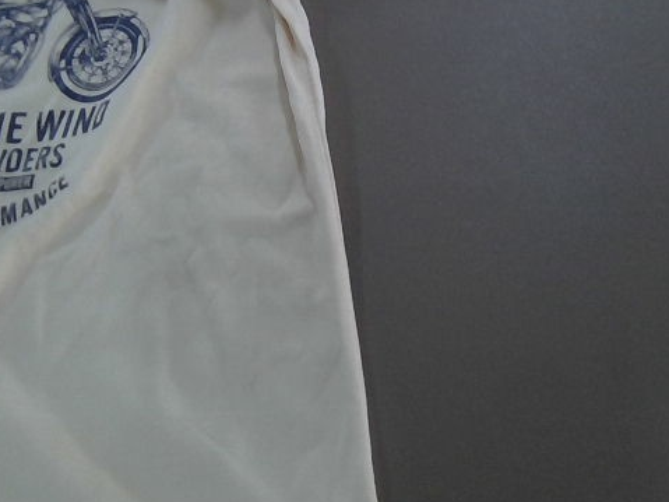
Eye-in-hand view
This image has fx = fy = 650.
the spot at pixel (324, 28) camera range ... 12 inches
the spot at pixel (430, 225) observed depth ... 10 inches
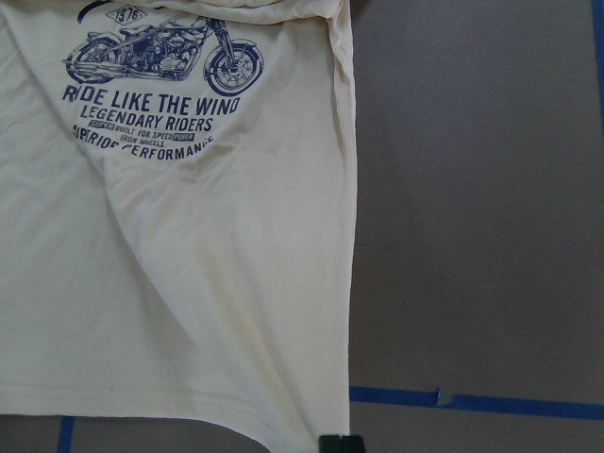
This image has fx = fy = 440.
the spot at pixel (408, 377) camera range ... 12 inches
the spot at pixel (71, 90) observed depth ... 15 inches
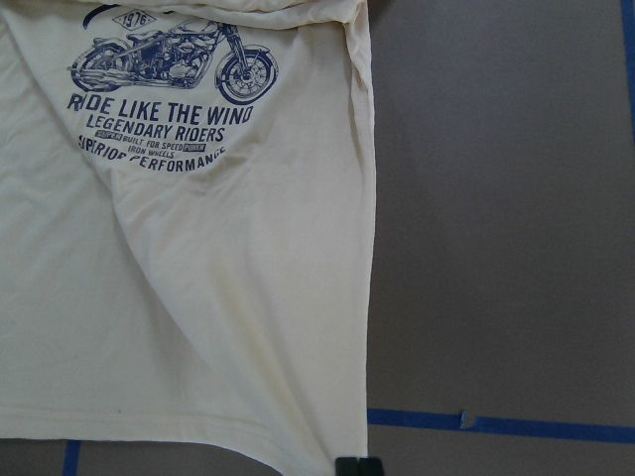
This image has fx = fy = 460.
the spot at pixel (596, 28) camera range ... 14 inches
the spot at pixel (534, 403) observed depth ... 12 inches
